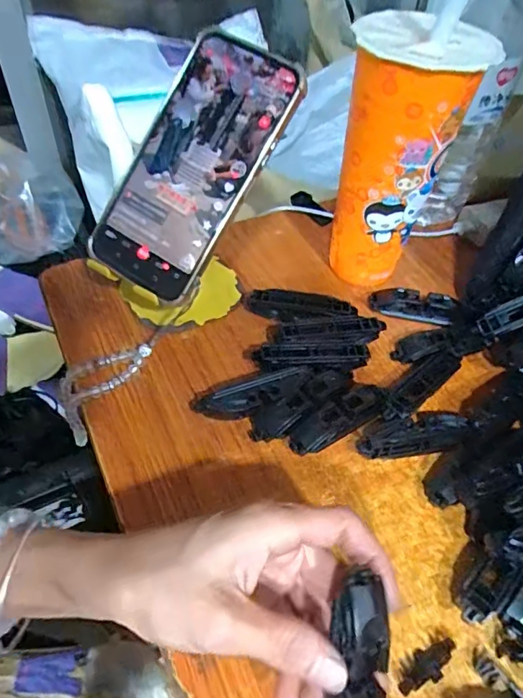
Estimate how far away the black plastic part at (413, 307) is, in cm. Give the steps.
Edge pixels: (368, 297), (455, 313)
Actual span across the view ~ 7.1 cm
Span in pixels = sqrt((455 - 368)**2 + (313 - 297)**2) = 88 px
Focal length ~ 500 px
Depth = focal length * actual span / span in pixels = 500 * 7.1 / 88 = 40.3 cm
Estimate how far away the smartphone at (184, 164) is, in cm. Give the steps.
Edge pixels: (259, 48), (133, 284)
Actual span across the view ~ 17.5 cm
Span in pixels = sqrt((259 - 133)**2 + (284 - 48)**2) = 268 px
Depth = focal length * actual span / span in pixels = 500 * 17.5 / 268 = 32.6 cm
